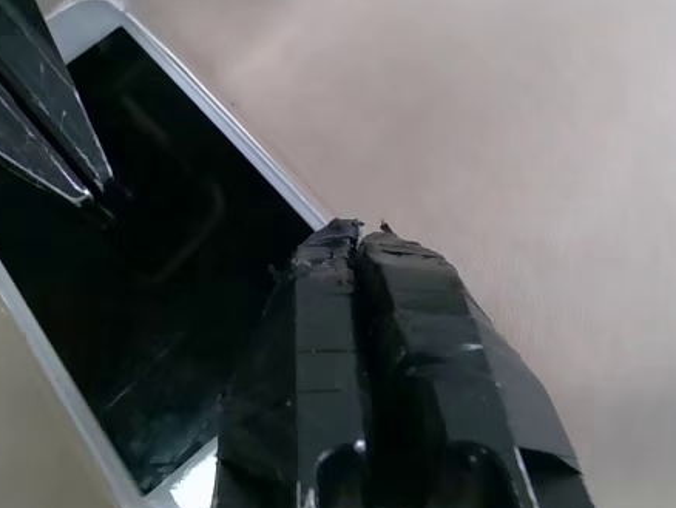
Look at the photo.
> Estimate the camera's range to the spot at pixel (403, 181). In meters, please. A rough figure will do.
0.12 m.
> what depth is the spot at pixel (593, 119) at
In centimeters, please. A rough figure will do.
12 cm.
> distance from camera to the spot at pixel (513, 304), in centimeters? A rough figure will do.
11 cm.
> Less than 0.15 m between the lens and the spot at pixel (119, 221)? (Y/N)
Y.
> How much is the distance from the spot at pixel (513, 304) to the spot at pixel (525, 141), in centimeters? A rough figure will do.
3 cm.
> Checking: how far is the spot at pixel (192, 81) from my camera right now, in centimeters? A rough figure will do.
12 cm.
